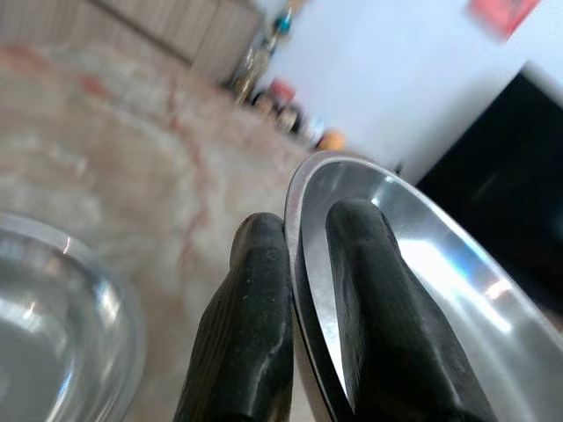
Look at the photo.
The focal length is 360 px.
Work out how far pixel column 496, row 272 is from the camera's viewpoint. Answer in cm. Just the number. 21
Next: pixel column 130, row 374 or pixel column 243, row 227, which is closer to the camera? pixel column 243, row 227
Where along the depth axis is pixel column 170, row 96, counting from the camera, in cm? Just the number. 60
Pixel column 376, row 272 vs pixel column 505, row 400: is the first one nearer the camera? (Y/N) Y
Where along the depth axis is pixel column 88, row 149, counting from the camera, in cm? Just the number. 36
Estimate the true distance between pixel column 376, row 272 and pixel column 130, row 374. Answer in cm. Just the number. 18
